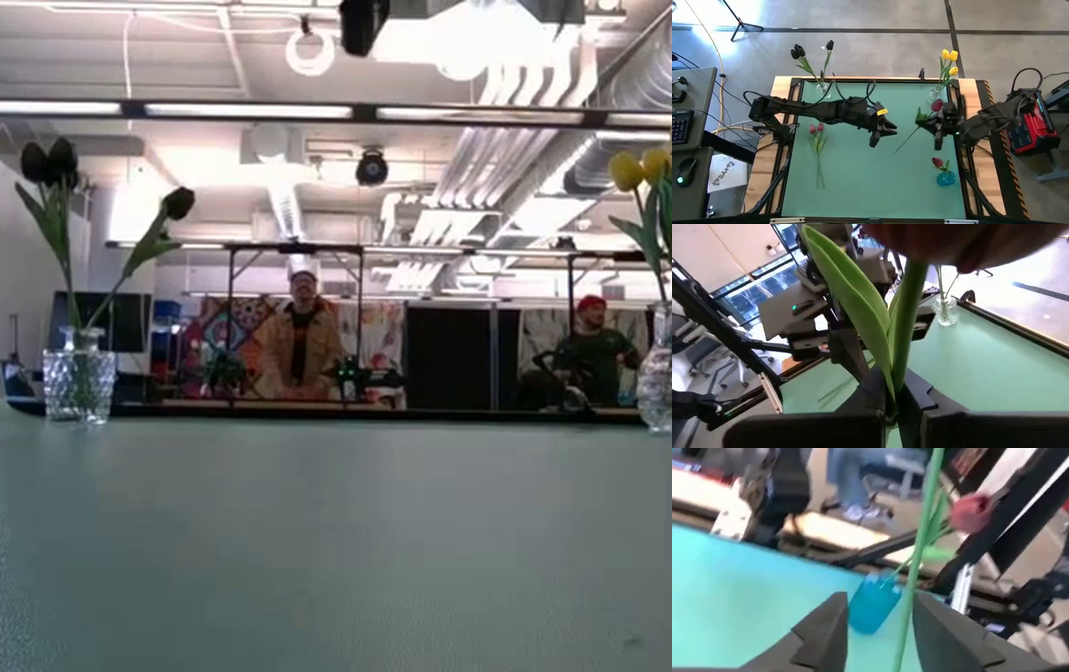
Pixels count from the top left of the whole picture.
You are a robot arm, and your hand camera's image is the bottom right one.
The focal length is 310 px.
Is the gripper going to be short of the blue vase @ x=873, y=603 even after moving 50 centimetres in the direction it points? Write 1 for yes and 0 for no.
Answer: 0
